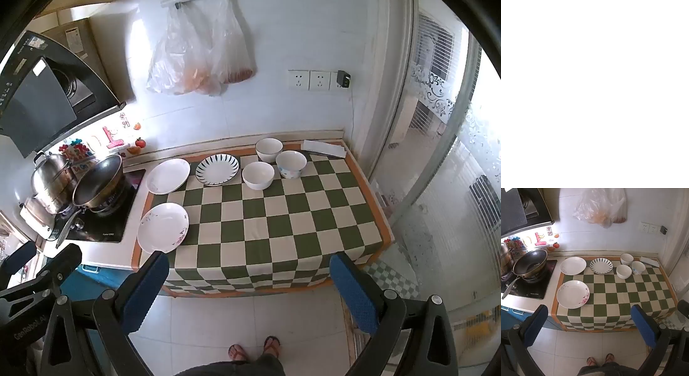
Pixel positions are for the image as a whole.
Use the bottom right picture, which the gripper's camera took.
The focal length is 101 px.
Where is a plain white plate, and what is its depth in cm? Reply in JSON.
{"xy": [573, 265], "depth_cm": 80.6}
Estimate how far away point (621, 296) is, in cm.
60.5
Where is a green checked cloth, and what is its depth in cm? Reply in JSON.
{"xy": [621, 294], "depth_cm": 61.6}
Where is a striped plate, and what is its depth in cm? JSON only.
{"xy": [601, 265], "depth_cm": 79.5}
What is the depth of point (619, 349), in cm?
94.7
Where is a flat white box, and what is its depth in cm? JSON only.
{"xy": [650, 262], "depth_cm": 79.0}
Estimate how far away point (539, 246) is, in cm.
83.2
